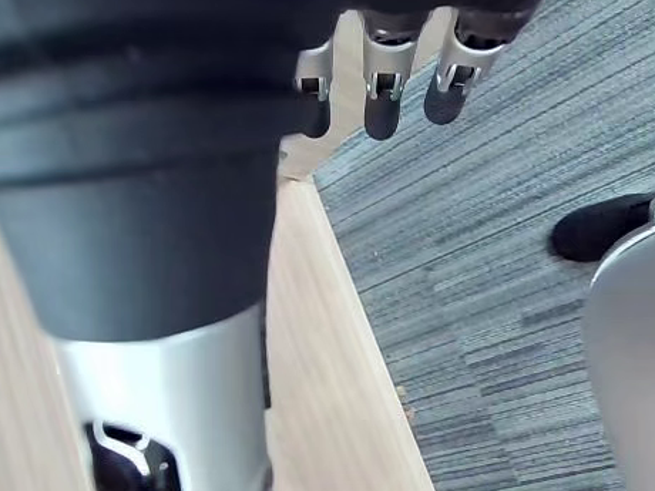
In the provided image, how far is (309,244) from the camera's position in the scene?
643 millimetres

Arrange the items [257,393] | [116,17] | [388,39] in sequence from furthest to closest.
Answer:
[388,39] > [257,393] > [116,17]

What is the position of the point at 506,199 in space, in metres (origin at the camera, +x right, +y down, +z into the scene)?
(0.236, -0.061, 0.570)

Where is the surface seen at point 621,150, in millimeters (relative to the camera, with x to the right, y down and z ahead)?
(348, -113, 509)

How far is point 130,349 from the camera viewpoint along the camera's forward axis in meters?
0.06

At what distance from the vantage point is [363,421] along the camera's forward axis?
609 mm

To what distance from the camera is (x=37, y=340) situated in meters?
0.30

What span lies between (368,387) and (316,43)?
0.59 meters

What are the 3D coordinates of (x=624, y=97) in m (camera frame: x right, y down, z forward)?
(0.350, -0.175, 0.505)

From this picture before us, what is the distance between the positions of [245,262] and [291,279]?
1.956 ft

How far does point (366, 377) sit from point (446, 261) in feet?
0.66

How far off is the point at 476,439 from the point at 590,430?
0.455ft

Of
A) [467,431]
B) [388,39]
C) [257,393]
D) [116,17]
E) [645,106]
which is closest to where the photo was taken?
[116,17]

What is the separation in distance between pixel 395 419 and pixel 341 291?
19.7cm

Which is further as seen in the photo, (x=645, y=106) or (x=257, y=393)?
(x=645, y=106)

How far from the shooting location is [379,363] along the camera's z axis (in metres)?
0.64

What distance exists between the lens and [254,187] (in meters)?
0.06

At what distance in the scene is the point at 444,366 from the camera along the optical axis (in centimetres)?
61.6

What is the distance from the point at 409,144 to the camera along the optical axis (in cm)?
63.0

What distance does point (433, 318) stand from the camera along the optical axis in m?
0.62

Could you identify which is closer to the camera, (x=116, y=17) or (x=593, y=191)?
(x=116, y=17)

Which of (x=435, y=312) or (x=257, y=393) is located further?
(x=435, y=312)
